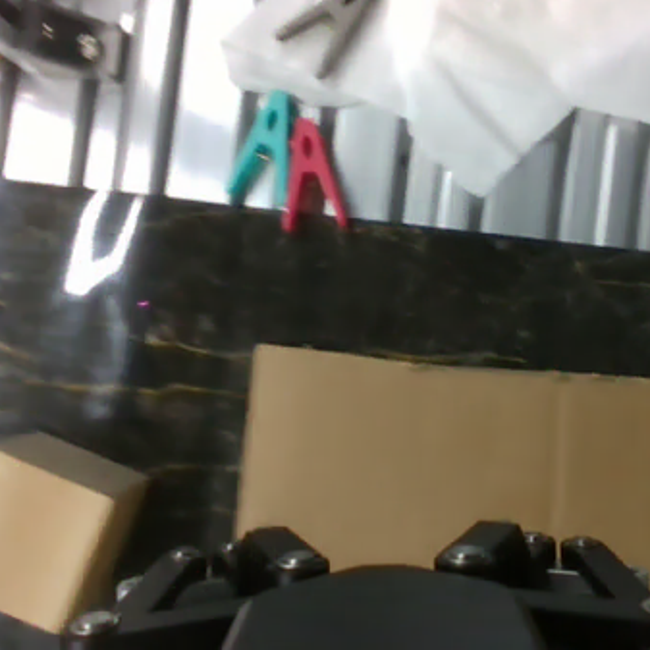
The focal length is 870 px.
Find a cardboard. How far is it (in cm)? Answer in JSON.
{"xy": [37, 527], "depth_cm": 36.7}
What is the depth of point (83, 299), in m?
0.431
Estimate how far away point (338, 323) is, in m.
0.432
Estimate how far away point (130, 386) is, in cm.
42.9
